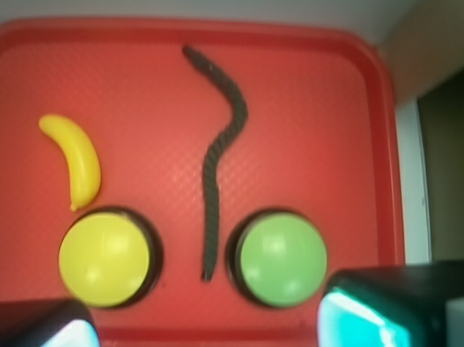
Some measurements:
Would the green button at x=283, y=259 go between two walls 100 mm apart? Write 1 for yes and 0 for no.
1
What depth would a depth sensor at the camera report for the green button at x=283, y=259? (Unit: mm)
Depth: 240 mm.
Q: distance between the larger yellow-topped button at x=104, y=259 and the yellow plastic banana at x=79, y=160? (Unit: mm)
It's about 88 mm.
